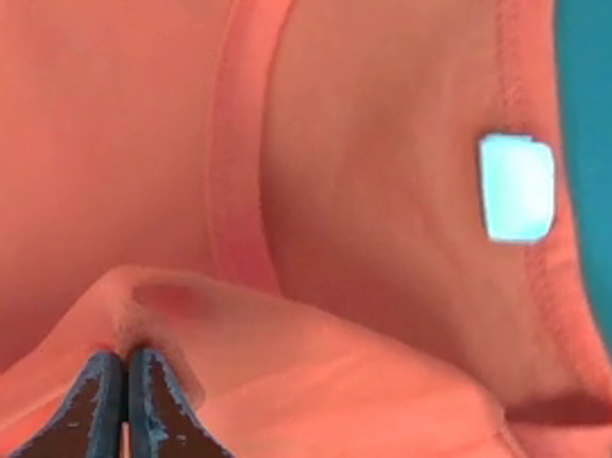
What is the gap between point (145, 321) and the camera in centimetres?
17.7

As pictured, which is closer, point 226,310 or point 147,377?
point 147,377

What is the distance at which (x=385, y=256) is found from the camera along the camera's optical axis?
0.804 ft

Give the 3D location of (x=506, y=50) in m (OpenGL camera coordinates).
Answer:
(0.048, 0.044, -0.229)

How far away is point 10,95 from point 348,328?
0.377 feet

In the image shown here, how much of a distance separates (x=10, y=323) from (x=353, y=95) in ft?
0.40

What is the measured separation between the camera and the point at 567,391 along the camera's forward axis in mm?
251

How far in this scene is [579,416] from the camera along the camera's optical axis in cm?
25.3

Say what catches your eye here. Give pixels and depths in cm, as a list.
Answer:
- small white label (516,186): 23.4 cm
- shirt (138,197): 24.7 cm

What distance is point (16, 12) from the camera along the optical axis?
0.773 ft

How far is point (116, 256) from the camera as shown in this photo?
0.25 meters

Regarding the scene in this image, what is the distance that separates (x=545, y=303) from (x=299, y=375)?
0.249 feet

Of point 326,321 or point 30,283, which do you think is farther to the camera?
point 30,283

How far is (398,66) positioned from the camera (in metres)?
0.23

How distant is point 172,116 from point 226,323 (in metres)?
0.07

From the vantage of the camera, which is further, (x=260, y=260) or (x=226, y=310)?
(x=260, y=260)

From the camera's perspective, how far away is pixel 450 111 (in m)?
0.23

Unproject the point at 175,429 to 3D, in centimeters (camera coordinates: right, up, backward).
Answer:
(-1.6, -2.4, -10.4)
